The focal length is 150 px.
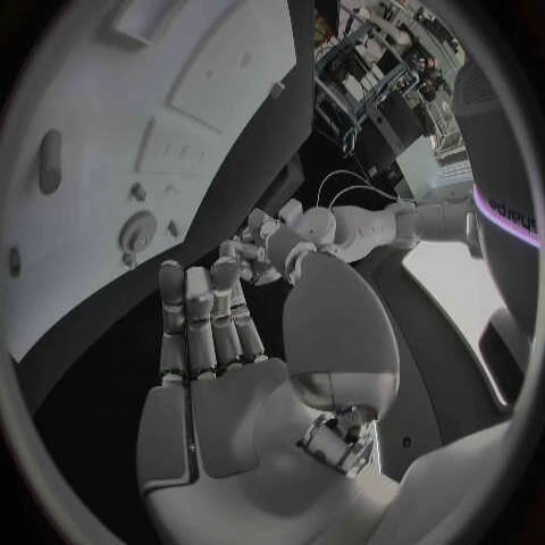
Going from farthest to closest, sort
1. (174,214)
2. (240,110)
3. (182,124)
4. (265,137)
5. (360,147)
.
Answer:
(360,147) → (265,137) → (174,214) → (240,110) → (182,124)

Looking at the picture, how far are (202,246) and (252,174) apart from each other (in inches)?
10.57

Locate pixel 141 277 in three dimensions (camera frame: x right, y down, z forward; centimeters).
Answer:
(-28.2, 1.0, 26.9)

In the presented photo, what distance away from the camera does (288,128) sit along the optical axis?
0.362 meters

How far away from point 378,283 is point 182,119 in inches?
105.08

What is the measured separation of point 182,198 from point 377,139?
4.190 ft

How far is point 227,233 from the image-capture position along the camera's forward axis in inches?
26.65

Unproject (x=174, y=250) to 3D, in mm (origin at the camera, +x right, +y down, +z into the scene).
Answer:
(-237, -43, 339)

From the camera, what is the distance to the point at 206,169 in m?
0.224

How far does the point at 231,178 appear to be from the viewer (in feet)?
1.093

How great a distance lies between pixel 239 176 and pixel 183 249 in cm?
22.0

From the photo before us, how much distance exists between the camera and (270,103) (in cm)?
21.7

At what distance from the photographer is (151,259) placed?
26.8cm

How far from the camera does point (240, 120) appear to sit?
0.196 metres

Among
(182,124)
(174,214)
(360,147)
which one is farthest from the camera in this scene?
(360,147)

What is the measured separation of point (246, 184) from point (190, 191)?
0.251 m

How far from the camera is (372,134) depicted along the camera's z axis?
30.78 inches

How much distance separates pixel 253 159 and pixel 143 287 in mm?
383

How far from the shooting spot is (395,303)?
5.079 ft

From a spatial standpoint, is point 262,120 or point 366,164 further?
point 366,164

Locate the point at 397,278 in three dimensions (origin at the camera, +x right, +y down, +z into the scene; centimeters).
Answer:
(186.8, 8.1, 172.6)

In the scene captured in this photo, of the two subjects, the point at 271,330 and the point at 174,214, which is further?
the point at 271,330
